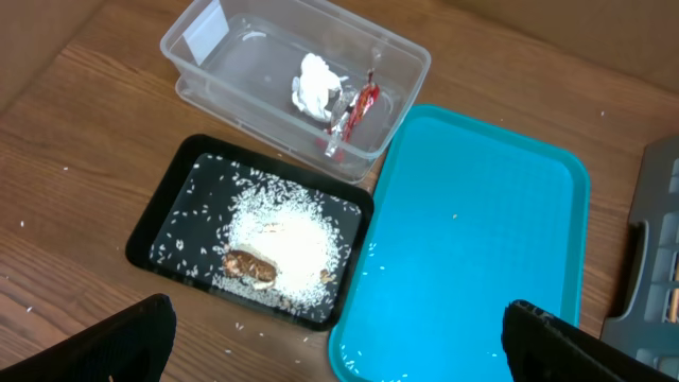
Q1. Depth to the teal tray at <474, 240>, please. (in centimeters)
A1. Approximately 48.2 cm

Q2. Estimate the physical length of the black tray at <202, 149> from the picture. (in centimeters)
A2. Approximately 28.0 cm

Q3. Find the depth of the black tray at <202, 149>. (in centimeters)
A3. Approximately 48.3 cm

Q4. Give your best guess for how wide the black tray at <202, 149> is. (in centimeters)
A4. Approximately 19.2 cm

